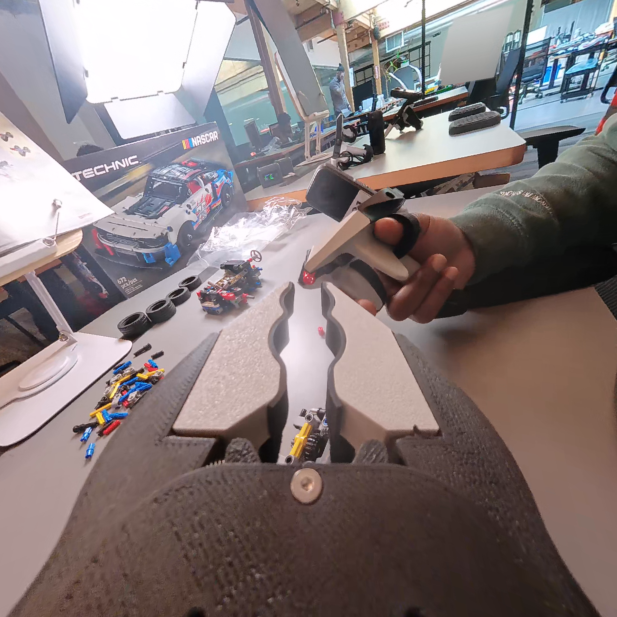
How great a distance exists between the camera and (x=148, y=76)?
1.755ft

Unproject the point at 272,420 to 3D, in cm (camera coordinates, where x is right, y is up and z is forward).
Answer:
(-1.0, -3.1, 7.1)

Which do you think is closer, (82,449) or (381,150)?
(82,449)

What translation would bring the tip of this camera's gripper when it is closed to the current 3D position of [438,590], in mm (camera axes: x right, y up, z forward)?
(19, -57, -114)

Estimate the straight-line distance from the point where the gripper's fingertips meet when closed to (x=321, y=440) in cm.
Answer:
11.4

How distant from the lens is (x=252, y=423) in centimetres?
6.6

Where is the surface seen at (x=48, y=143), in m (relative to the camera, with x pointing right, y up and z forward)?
(-3.084, 1.960, 3.069)

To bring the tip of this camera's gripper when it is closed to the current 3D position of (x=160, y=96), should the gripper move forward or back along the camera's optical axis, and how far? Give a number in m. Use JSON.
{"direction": "forward", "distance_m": 0.436}

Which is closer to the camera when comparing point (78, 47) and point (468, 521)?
point (468, 521)

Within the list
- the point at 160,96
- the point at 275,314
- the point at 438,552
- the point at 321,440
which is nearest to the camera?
the point at 438,552

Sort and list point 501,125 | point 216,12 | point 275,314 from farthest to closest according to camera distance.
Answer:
1. point 501,125
2. point 216,12
3. point 275,314

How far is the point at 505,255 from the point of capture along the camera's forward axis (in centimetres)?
24.8

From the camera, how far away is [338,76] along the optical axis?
4886 mm

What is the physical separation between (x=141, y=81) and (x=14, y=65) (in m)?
4.313

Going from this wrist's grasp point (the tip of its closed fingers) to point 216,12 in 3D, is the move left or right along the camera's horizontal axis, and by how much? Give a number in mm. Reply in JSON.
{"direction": "left", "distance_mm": 161}

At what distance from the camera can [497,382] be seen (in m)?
0.203

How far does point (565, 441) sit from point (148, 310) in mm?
517

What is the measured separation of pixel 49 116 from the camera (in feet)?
10.089

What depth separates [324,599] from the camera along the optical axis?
38 mm

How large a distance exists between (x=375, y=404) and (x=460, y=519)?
28mm

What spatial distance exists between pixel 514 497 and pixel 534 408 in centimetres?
17.7

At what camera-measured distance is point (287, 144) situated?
3.371 meters

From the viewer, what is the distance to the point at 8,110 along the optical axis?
2806 mm

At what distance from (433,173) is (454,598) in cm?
65.2

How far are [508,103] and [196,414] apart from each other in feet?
14.269

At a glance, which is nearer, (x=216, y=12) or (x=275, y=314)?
(x=275, y=314)

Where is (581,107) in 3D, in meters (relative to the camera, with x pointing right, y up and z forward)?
(3.674, 2.710, 3.484)
